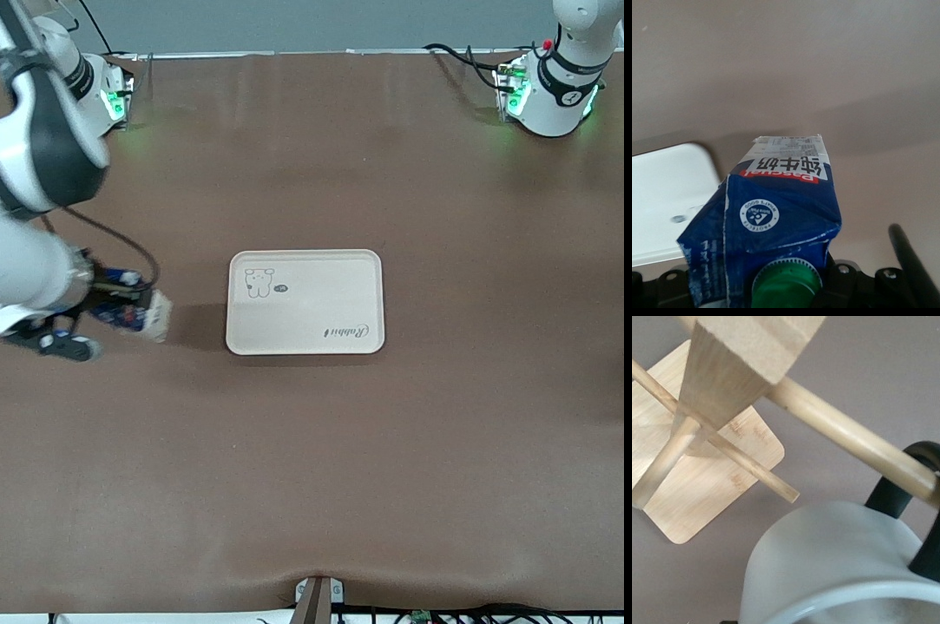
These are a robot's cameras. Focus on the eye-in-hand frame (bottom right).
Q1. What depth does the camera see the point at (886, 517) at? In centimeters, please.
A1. Looks like 15.7 centimeters.

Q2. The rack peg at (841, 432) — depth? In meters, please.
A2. Roughly 0.133 meters from the viewpoint.

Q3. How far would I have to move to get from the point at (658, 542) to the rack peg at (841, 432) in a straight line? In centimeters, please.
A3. It's about 32.9 centimeters.

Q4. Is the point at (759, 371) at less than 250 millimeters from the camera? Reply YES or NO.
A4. YES

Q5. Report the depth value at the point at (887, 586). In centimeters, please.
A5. The point at (887, 586) sits about 10.8 centimeters away.

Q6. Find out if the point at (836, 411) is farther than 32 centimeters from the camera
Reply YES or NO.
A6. NO

